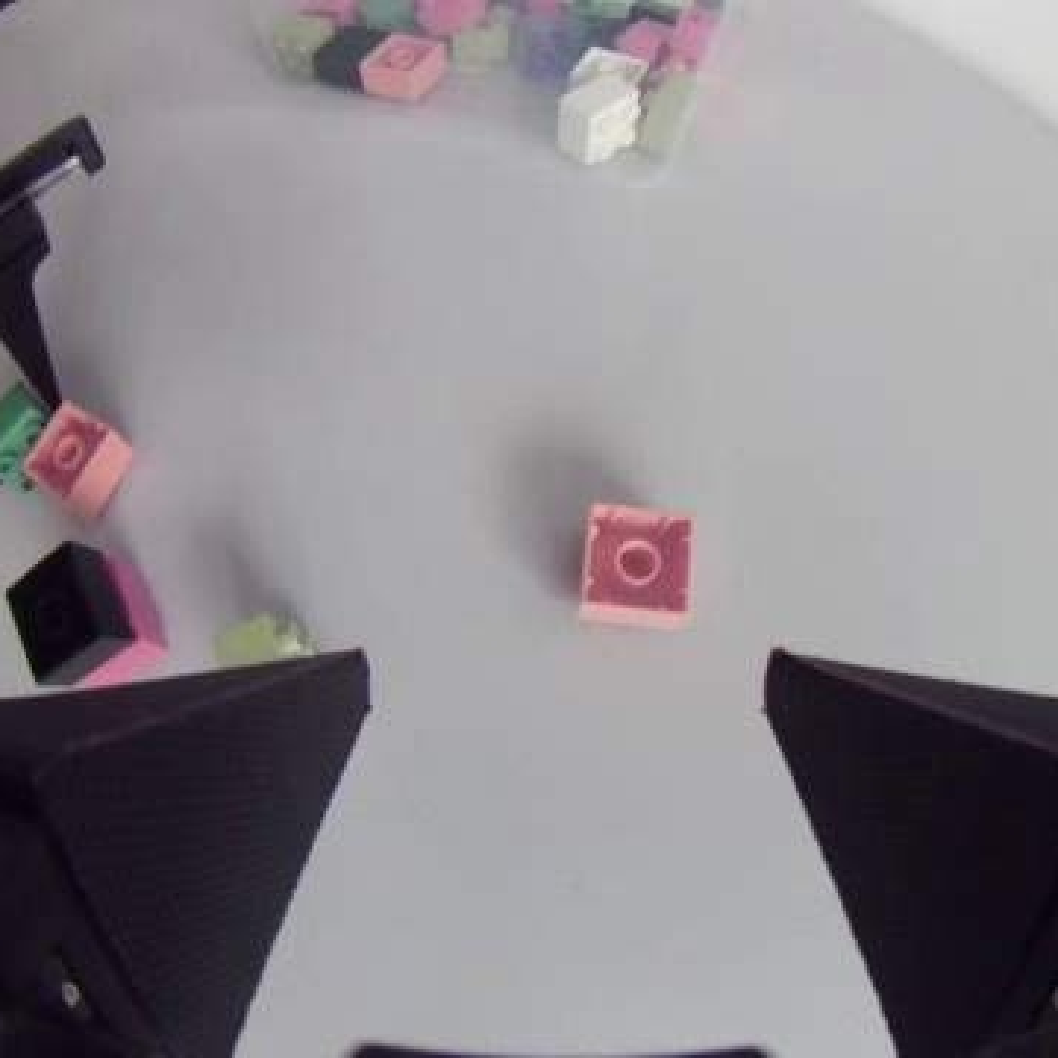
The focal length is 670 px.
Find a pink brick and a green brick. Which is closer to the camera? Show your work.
Pink brick: at (639, 548), depth ~ 19.8 cm
Green brick: at (4, 436), depth ~ 17.8 cm
Depths: 17.8 < 19.8
Answer: green brick
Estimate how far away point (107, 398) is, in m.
0.22
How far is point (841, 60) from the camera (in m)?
0.36
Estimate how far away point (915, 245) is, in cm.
29.1
